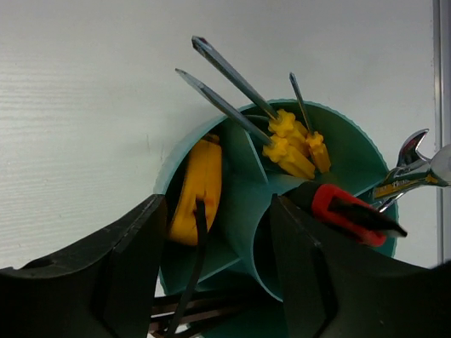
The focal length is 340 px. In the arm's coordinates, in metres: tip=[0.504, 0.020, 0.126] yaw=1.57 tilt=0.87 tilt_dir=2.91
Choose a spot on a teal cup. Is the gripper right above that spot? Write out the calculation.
Teal cup: at (346, 133)
Where the gripper would land: (203, 194)
Error right in the picture: about 0.087 m
Error up in the picture: about 0.032 m
Picture right, in the arm's axes = (cos(yaw), sin(yaw)) = (cos(1.57), sin(1.57)) = (0.001, 1.000)
Picture up, in the arm's axes = (-sin(yaw), cos(yaw)) = (-1.000, 0.001)
Move = error right * picture right + error up * picture up = 0.087 * (0.001, 1.000) + 0.032 * (-1.000, 0.001) = (-0.032, 0.087) m
Target = tip + move = (0.504, 0.020) + (-0.032, 0.087) = (0.472, 0.107) m
Distance to move = sqrt((-0.032)^2 + 0.087^2) = 0.093 m
Lined up (within 0.02 m)? 0.093 >= 0.02, so no
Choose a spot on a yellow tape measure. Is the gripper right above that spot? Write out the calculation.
Yellow tape measure: at (200, 180)
Where the gripper would land: (203, 194)
Error right in the picture: about -0.001 m
Error up in the picture: about 0.006 m
Picture right, in the arm's axes = (cos(yaw), sin(yaw)) = (cos(1.57), sin(1.57)) = (0.001, 1.000)
Picture up, in the arm's axes = (-sin(yaw), cos(yaw)) = (-1.000, 0.001)
Move = error right * picture right + error up * picture up = -0.001 * (0.001, 1.000) + 0.006 * (-1.000, 0.001) = (-0.006, -0.001) m
Target = tip + move = (0.504, 0.020) + (-0.006, -0.001) = (0.498, 0.019) m
Distance to move = sqrt((-0.006)^2 + (-0.001)^2) = 0.006 m
Lined up (within 0.02 m)? 0.006 < 0.02, so yes
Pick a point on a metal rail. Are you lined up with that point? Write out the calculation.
Metal rail: at (436, 37)
Where the gripper would land: (203, 194)
Error right in the picture: about 0.270 m
Error up in the picture: about 0.138 m
Picture right, in the arm's axes = (cos(yaw), sin(yaw)) = (cos(1.57), sin(1.57)) = (0.001, 1.000)
Picture up, in the arm's axes = (-sin(yaw), cos(yaw)) = (-1.000, 0.001)
Move = error right * picture right + error up * picture up = 0.270 * (0.001, 1.000) + 0.138 * (-1.000, 0.001) = (-0.138, 0.270) m
Target = tip + move = (0.504, 0.020) + (-0.138, 0.270) = (0.366, 0.290) m
Distance to move = sqrt((-0.138)^2 + 0.270^2) = 0.303 m
Lined up (within 0.02 m)? 0.303 >= 0.02, so no
